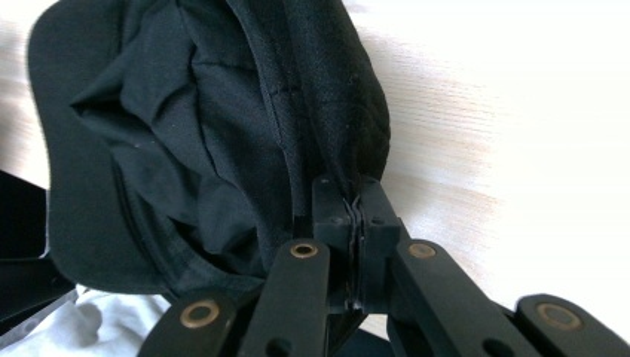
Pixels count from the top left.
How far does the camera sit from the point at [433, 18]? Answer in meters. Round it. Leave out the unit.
0.17
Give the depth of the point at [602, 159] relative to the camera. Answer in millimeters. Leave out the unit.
153
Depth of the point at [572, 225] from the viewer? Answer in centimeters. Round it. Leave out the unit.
16
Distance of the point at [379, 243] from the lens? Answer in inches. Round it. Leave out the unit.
3
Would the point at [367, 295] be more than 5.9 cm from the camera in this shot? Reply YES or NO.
YES
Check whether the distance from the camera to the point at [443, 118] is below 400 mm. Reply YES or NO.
YES
